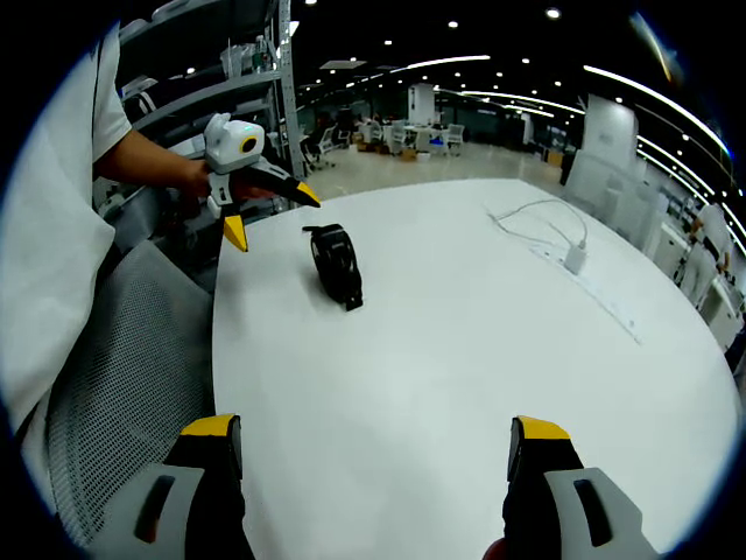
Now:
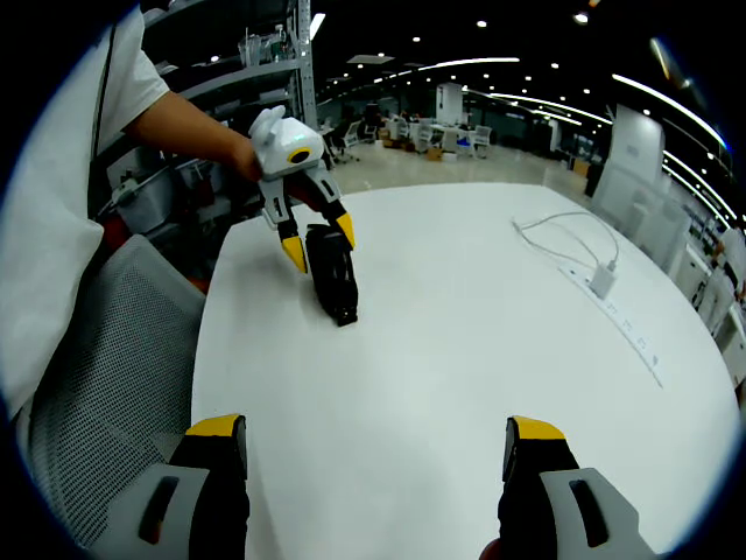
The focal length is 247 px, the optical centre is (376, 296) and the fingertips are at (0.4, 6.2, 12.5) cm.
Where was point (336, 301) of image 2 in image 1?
[343, 289]
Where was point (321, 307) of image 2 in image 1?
[327, 295]
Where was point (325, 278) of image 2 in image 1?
[330, 269]
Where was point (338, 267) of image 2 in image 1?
[344, 258]
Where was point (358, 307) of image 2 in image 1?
[363, 293]
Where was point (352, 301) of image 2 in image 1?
[357, 288]
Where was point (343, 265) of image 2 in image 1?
[348, 256]
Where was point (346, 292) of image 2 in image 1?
[352, 280]
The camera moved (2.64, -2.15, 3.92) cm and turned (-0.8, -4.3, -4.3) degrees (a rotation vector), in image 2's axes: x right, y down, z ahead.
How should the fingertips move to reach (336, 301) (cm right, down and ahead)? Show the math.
Match in image 1: (343, 289)
Lens distortion: small
With the camera's turn undone = (343, 289) rotated by (0.8, 4.3, 4.3) degrees = (362, 284)
Disparity in x = 362 - 336 = 26 px
Pixels from centre = 362 - 376 = -14 px
Depth = (focal length * move right - pixels from centre * move ahead) / disparity = (247 * 2.64 - (-14) * 3.92) / 26 = (652.08 - (-54.88)) / 26 = 706.96 / 26 = 27.2 cm
Right of the camera = (x - centre x) * depth / focal length = (336 - 376) * 27.2 / 247 = -4.4 cm
Down from the camera = (y - centre y) * depth / focal length = (301 - 296) * 27.2 / 247 = 0.6 cm
Offset = (right, down, depth) - fingertips = (-4.4, 0.6, 27.2) - (0.4, 6.2, 12.5) = (-4.8, -5.6, 14.7) cm
Between the fingers? no
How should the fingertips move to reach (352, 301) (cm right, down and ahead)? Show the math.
Match in image 1: (357, 288)
Lens distortion: small
With the camera's turn undone = (357, 288) rotated by (0.8, 4.3, 4.3) degrees = (376, 284)
Disparity in x = 376 - 352 = 24 px
Pixels from centre = 376 - 376 = 0 px
Depth = (focal length * move right - pixels from centre * move ahead) / disparity = (247 * 2.64 - 0 * 3.92) / 24 = (652.08 - 0) / 24 = 652.08 / 24 = 27.2 cm
Right of the camera = (x - centre x) * depth / focal length = (352 - 376) * 27.2 / 247 = -2.6 cm
Down from the camera = (y - centre y) * depth / focal length = (301 - 296) * 27.2 / 247 = 0.6 cm
Offset = (right, down, depth) - fingertips = (-2.6, 0.6, 27.2) - (0.4, 6.2, 12.5) = (-3.0, -5.6, 14.7) cm
Between the fingers? no
